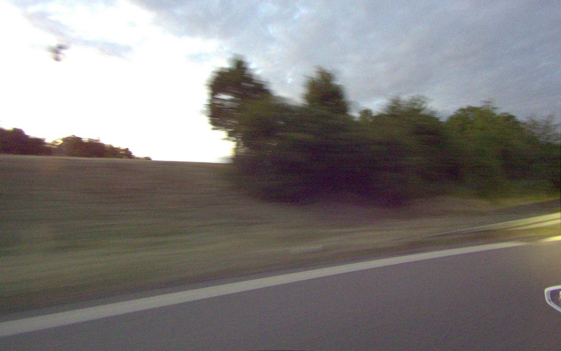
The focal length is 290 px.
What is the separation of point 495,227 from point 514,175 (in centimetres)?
1617

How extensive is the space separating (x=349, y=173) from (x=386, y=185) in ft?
5.08

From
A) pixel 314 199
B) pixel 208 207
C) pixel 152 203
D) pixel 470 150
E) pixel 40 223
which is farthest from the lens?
pixel 470 150

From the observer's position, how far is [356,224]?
9201mm

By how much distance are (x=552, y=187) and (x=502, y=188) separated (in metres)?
4.79

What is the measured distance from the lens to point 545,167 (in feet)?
61.0

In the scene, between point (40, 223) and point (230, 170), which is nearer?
point (40, 223)

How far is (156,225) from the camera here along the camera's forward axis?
23.0 feet

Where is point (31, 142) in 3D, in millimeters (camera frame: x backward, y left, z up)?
(-70443, 61567, 8273)

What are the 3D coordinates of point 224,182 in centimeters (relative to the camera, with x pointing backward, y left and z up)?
(-1052, 214, -16)

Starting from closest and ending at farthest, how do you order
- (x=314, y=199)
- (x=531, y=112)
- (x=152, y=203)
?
(x=152, y=203) → (x=314, y=199) → (x=531, y=112)

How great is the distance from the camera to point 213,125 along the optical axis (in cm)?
1786

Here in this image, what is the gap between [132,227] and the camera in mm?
6679

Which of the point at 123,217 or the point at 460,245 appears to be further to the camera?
the point at 123,217

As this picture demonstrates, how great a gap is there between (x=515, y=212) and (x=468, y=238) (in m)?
9.27

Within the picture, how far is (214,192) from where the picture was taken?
977 cm

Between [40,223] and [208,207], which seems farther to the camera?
[208,207]

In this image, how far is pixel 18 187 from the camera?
730cm

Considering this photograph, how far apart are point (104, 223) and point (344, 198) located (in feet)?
26.0

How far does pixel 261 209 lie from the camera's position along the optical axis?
932 centimetres

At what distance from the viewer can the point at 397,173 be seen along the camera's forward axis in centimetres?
1154

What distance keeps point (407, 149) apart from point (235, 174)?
6693mm

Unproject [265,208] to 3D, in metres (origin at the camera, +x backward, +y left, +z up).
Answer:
(-9.46, 0.56, -0.98)
